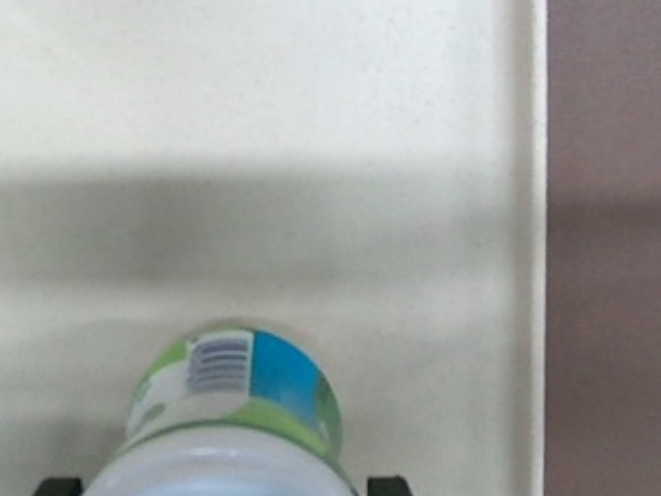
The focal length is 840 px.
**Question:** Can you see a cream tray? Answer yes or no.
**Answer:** yes

